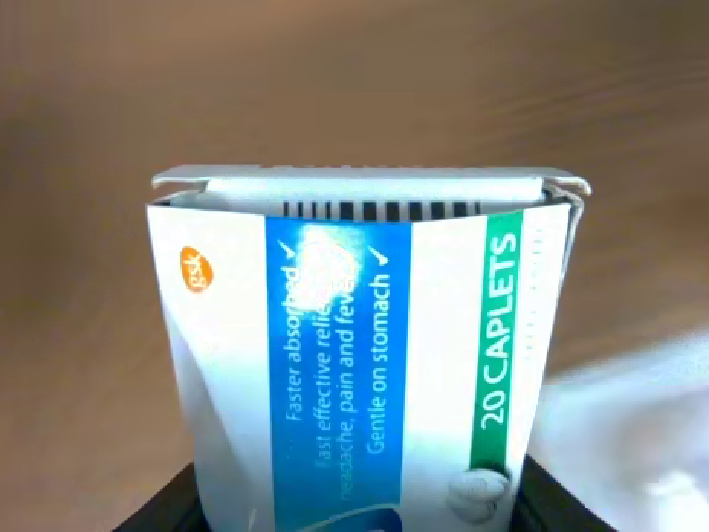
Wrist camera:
**Question:** Between the spot at pixel column 181, row 517 and the spot at pixel column 619, row 520, which is nearer the lens?
[A] the spot at pixel column 181, row 517 [B] the spot at pixel column 619, row 520
**Answer:** [A] the spot at pixel column 181, row 517

**Question:** What's the distance from my viewpoint to the spot at pixel column 641, row 369?
[A] 275 mm [B] 518 mm
**Answer:** [A] 275 mm

**Question:** How far is the spot at pixel column 42, row 379 from me, looking through this camera?
[A] 38 mm [B] 75 mm [C] 148 mm [D] 292 mm
**Answer:** [D] 292 mm

**Question:** Give the depth of the spot at pixel column 654, row 389 relative to the camera.
[A] 152 mm [B] 273 mm [C] 491 mm [D] 85 mm
**Answer:** [B] 273 mm

**Question:** Where along the depth axis is the spot at pixel column 696, row 188, counting from the camera?
[A] 555 mm [B] 1071 mm [C] 288 mm
**Answer:** [C] 288 mm

**Question:** How far is the spot at pixel column 619, row 520 to the spot at pixel column 42, row 379?
[A] 77 mm [B] 162 mm [C] 707 mm [D] 338 mm
**Answer:** [D] 338 mm

